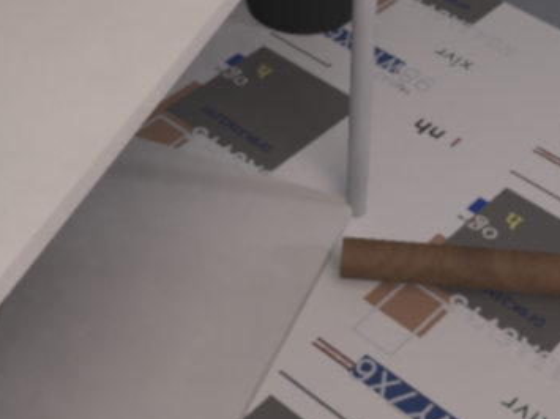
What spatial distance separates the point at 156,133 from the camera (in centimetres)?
77.2

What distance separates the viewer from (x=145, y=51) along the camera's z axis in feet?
1.336

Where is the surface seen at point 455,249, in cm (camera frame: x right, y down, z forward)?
(10.2, 2.3, 65.8)

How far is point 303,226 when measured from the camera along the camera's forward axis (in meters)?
0.697

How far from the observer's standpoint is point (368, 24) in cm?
60.7

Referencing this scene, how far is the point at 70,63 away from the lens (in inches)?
15.86

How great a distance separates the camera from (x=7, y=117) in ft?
1.258

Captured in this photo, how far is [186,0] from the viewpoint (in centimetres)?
42.8

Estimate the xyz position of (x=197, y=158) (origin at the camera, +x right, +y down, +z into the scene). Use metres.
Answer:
(-0.053, -0.033, 0.741)

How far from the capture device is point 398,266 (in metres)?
0.657

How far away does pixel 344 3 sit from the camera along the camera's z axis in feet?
2.751
